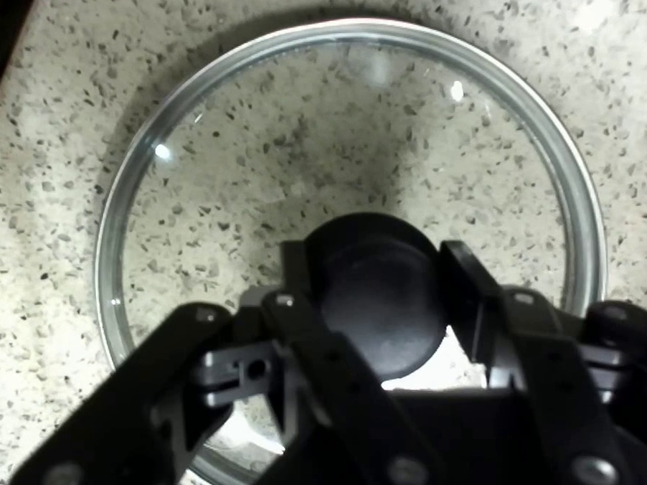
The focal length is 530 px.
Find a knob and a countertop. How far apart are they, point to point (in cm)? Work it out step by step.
Knob: pixel (382, 321), depth ≈ 15.7 cm
Countertop: pixel (13, 277), depth ≈ 20.2 cm
Gap in the image plane ≈ 13.3 cm
Depth gap = 20.2 − 15.7 = 4.5 cm
Distance = √(gap in the image plane² + depth gap²) = √(13.3² + 4.5²) = 14.0 cm
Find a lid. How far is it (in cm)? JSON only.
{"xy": [335, 141], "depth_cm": 20.2}
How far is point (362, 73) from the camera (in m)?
0.200
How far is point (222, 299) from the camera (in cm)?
20.7
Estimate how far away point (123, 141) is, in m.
0.199
